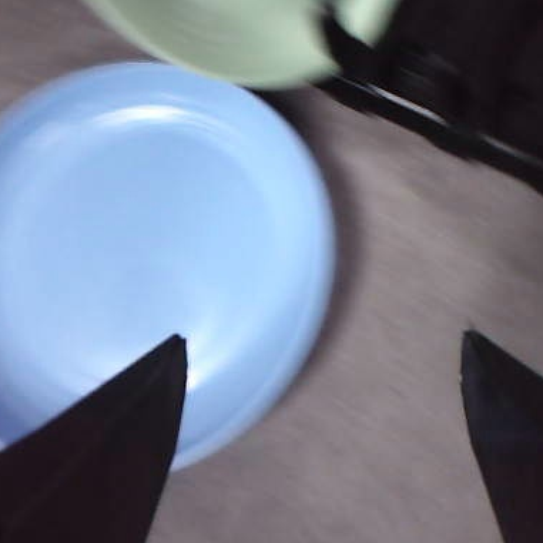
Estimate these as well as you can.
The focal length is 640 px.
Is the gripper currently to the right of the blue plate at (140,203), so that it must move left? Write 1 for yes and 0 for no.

1

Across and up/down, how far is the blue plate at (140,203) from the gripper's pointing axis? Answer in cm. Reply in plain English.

Shift 9.3 cm left and 4.9 cm down.

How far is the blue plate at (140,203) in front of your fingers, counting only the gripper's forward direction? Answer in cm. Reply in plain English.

Approximately 20.4 cm.

